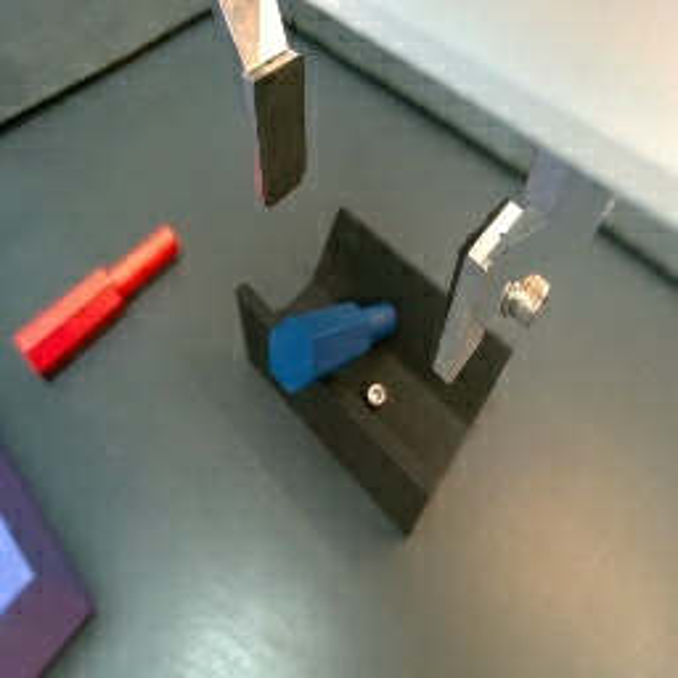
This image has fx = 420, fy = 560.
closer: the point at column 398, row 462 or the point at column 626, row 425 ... the point at column 398, row 462
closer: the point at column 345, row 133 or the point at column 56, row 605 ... the point at column 56, row 605
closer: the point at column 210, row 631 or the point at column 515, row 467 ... the point at column 210, row 631
